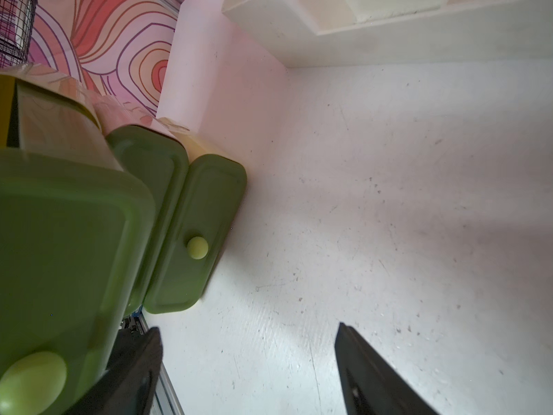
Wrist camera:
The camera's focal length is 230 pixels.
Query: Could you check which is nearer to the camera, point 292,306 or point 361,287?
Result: Point 361,287.
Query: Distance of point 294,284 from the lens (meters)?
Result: About 0.215 metres.
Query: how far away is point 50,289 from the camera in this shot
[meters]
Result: About 0.088 metres.
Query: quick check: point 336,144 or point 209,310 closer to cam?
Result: Point 336,144.
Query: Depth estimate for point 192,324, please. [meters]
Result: About 0.322 metres.
